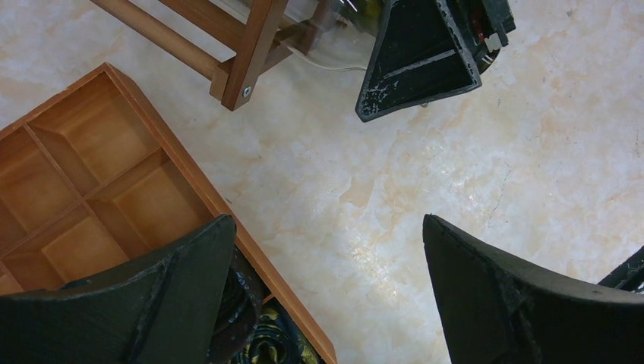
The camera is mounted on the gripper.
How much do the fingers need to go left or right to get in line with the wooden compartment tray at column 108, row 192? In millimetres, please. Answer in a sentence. That's 205 mm left.
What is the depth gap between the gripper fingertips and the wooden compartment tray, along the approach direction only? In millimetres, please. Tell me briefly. 106 mm or so.
